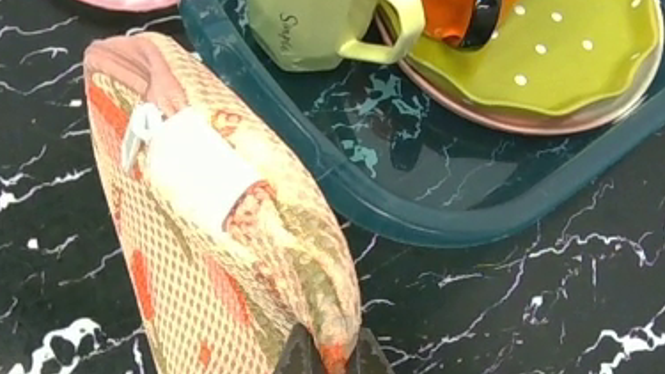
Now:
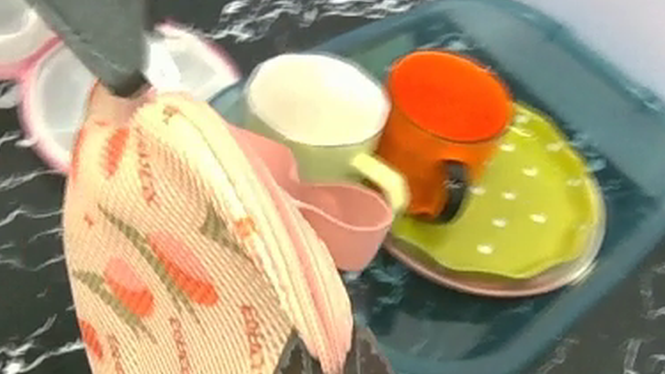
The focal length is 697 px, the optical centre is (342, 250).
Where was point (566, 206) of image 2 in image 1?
[622, 31]
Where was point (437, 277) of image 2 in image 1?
[462, 110]
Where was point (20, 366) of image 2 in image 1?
[13, 196]
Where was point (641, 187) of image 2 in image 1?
out of view
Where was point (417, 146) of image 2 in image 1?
out of view
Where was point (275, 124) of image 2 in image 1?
out of view
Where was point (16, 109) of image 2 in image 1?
out of view
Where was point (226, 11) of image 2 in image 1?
out of view
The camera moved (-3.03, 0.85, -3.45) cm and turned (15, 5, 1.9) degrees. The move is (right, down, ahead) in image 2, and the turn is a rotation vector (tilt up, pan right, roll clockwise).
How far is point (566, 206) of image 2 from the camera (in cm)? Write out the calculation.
Same point in image 1: (622, 31)
Lens distortion: small
Without the rotation = (622, 31) rotated by (-15, -5, -1.9) degrees = (539, 216)
Parallax in x = 539 − 566 = -27 px
Pixels from centre = 539 − 342 = 197 px
Depth = (focal length × move right − pixels from centre × move ahead) ÷ parallax = (697 × (-3.03) − 197 × (-3.45)) ÷ (-27) = (-2111.91 − (-679.65)) ÷ (-27) = -1432.26 ÷ (-27) = 53.0 cm
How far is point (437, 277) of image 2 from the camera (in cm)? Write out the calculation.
Same point in image 1: (462, 110)
Lens distortion: small
Without the rotation = (462, 110) rotated by (-15, -5, -1.9) degrees = (397, 292)
Parallax in x = 397 − 437 = -40 px
Pixels from centre = 397 − 342 = 55 px
Depth = (focal length × move right − pixels from centre × move ahead) ÷ parallax = (697 × (-3.03) − 55 × (-3.45)) ÷ (-40) = (-2111.91 − (-189.75)) ÷ (-40) = -1922.16 ÷ (-40) = 48.1 cm
